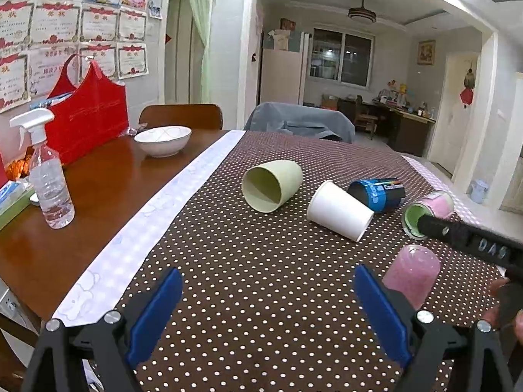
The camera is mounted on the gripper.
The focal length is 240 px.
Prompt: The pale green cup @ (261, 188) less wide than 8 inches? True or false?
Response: true

